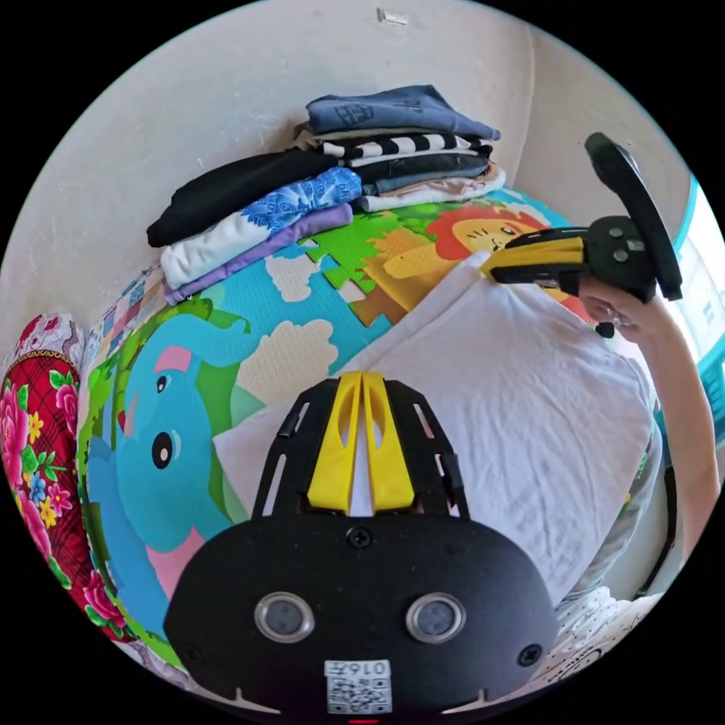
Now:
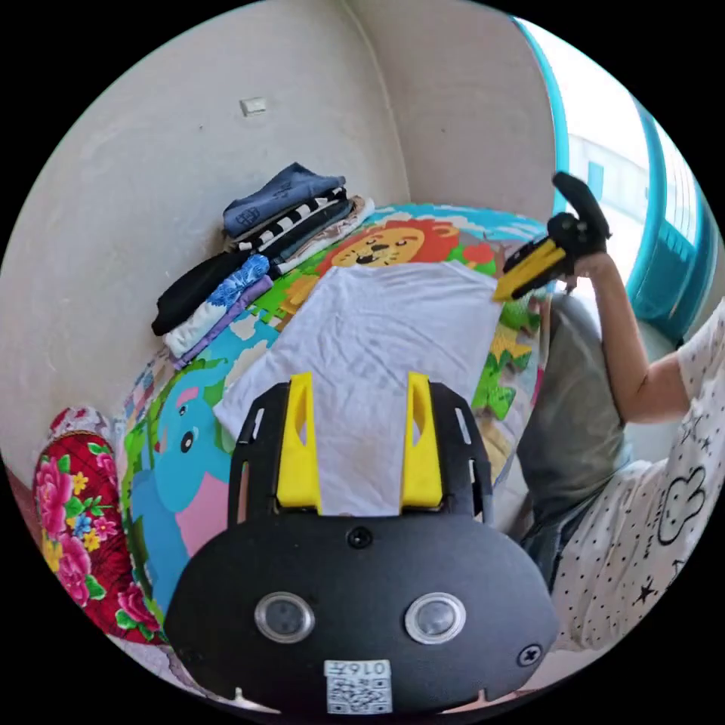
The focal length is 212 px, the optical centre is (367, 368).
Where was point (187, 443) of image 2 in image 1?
[162, 454]
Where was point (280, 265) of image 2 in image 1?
[370, 197]
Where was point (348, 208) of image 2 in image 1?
[480, 169]
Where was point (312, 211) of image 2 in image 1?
[445, 148]
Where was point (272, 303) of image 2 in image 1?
[347, 252]
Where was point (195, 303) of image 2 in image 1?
[223, 212]
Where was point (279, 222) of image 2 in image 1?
[395, 139]
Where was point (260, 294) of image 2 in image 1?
[328, 229]
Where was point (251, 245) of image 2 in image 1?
[343, 151]
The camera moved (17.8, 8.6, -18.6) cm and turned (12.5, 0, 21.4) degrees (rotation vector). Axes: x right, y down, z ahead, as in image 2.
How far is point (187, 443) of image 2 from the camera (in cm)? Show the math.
Same point in image 1: (162, 454)
Lens distortion: too large to triangulate
Estimated depth: about 34.1 cm
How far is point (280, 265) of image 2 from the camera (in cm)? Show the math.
Same point in image 1: (370, 197)
Lens distortion: too large to triangulate
Estimated depth: about 62.6 cm
